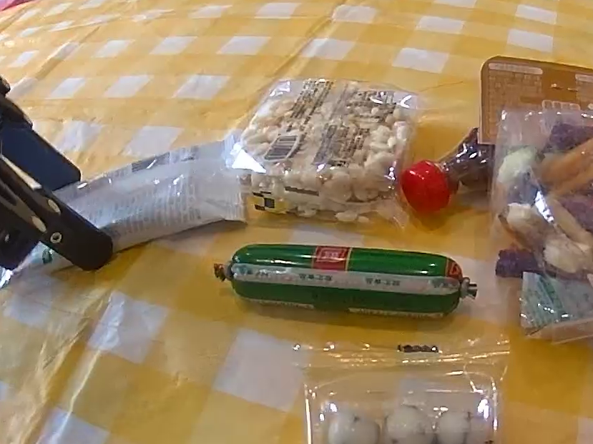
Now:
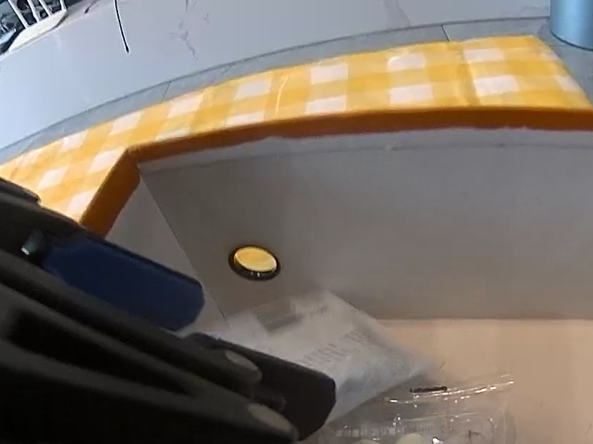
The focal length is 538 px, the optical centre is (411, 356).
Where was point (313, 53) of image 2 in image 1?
hidden
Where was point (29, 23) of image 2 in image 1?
out of view
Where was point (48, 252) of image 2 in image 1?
on the gripper
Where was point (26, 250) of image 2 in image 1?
on the gripper
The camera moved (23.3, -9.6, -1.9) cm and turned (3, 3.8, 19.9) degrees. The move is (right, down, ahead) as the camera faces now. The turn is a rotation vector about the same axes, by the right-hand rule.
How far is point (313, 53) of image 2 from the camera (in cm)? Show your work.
Match in image 1: hidden, so can't triangulate
Depth by eye ≈ 125.0 cm
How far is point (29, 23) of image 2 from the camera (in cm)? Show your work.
Match in image 1: out of view, so can't triangulate
Depth by eye ≈ 111.5 cm
